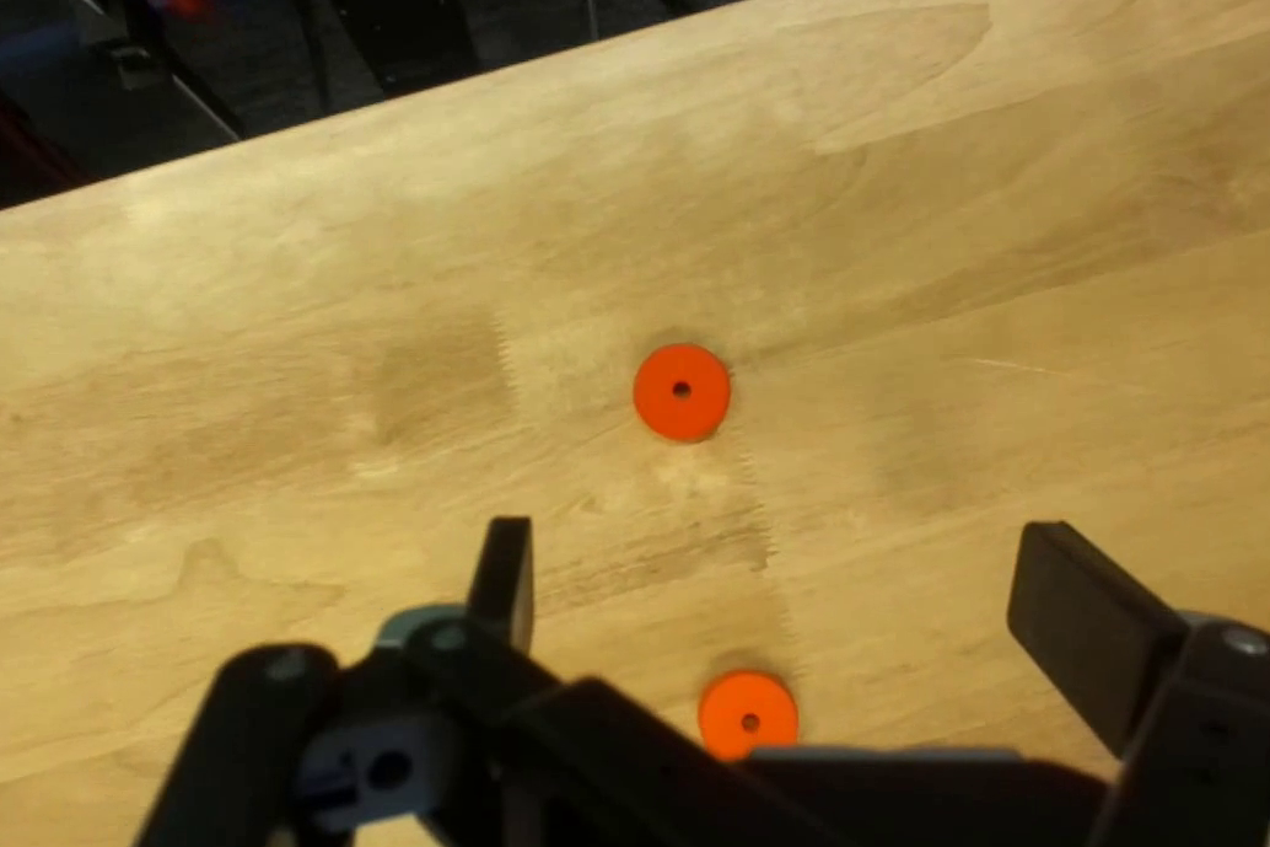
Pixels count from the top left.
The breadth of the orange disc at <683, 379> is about 37 millimeters.
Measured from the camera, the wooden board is 364 millimeters away.
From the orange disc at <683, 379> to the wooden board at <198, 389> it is 195 millimeters.
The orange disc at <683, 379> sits 348 millimeters from the camera.
